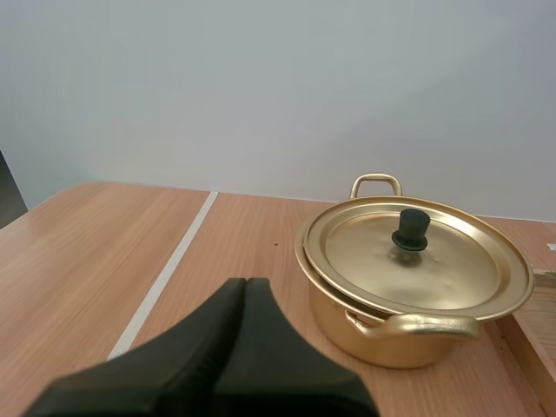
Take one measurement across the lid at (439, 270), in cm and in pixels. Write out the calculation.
True size ~ 16.7 cm
Edge pixels: (321, 213), (516, 308)
Size in pixels = sqrt((516 - 321)**2 + (308 - 213)**2) = 217 px
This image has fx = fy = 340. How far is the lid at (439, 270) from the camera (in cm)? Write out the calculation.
Distance = focal length * true size / size in pixels = 340 * 16.7 / 217 = 26.2 cm
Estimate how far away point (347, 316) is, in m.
0.232
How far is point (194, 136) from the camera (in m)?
0.466
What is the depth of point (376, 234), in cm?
28.9
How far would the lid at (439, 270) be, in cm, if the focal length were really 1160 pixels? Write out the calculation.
Distance = focal length * true size / size in pixels = 1160 * 16.7 / 217 = 89.3 cm
